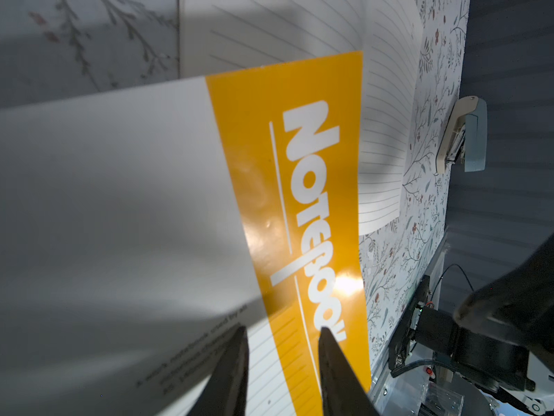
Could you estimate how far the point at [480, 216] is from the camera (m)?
0.552 m
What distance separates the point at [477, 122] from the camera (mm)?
398 mm
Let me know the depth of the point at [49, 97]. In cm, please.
6.3 cm
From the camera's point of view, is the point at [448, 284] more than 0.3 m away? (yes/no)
yes
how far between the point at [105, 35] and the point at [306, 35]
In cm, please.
7.9 cm
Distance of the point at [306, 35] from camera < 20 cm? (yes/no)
yes
